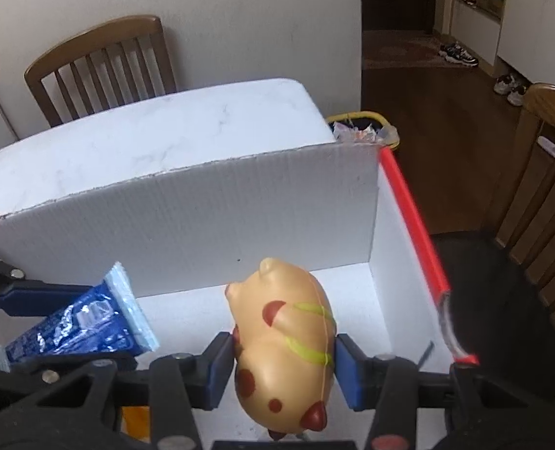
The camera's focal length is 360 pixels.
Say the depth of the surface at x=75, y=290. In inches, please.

6.5

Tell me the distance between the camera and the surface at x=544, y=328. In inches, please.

19.8

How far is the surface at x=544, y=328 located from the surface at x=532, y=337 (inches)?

1.5

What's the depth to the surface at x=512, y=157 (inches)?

21.6

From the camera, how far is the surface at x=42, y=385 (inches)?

4.0

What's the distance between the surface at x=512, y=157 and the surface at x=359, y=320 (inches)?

20.4

